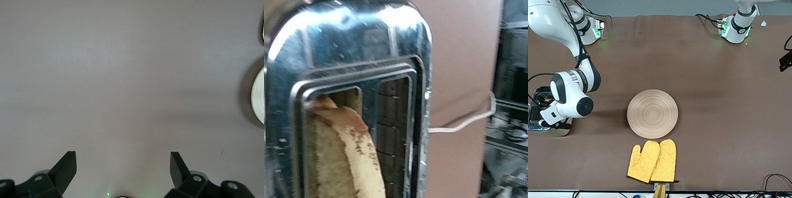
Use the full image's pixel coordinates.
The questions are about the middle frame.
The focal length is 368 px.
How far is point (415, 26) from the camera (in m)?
0.256
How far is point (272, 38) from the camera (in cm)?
17.3
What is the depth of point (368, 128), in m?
0.240
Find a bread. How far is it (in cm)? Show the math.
Location: (345, 197)
Edge pixels: (309, 188), (384, 184)
Span in the image = √((384 − 309)² + (188 − 184)²) = 75 px
Actual span ≈ 4.3 cm
Depth = focal length × actual span / span in the image = 368 × 4.3 / 75 = 21.1 cm
